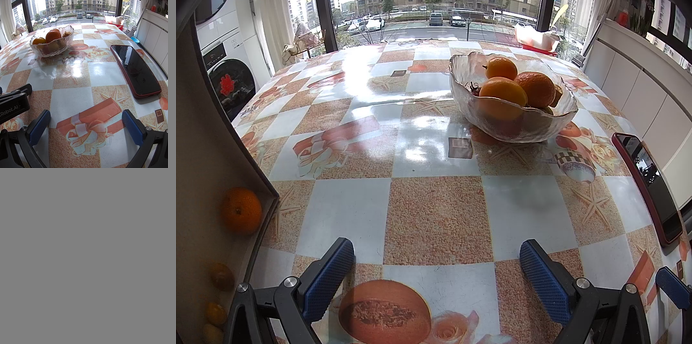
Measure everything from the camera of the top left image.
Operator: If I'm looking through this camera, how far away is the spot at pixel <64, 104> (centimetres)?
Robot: 12.1cm.
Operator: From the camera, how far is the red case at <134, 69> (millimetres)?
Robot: 151mm.
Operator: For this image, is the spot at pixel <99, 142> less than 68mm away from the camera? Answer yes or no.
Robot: No.
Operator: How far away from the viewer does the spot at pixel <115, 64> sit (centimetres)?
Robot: 17.3cm.
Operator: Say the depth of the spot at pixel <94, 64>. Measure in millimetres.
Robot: 174mm.
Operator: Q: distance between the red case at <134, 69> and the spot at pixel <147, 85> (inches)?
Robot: 1.7in.
